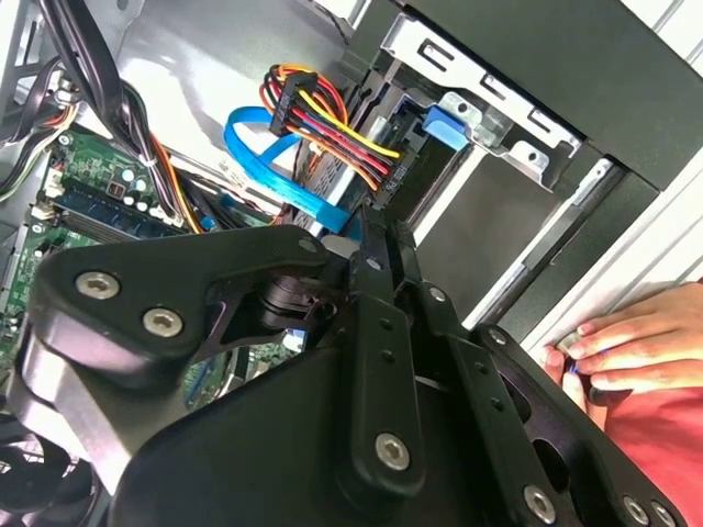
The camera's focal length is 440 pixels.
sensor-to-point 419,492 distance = 69mm
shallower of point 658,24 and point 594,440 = point 594,440
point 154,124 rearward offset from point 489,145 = 133mm
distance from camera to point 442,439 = 83mm
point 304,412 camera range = 74mm
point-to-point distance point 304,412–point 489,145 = 134mm
